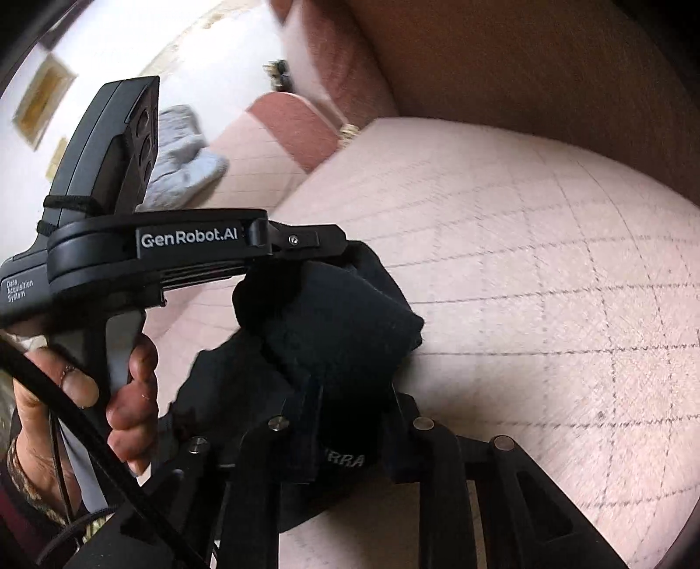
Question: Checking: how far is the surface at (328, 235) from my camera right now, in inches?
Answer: 6 inches.

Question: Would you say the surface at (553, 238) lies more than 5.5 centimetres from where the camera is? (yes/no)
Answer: Yes.

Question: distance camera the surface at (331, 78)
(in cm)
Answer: 40 centimetres.

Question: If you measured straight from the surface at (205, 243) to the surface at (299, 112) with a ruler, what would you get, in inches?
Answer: 21 inches.

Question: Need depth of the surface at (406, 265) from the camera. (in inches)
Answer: 8 inches.

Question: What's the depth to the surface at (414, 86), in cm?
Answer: 36 centimetres.

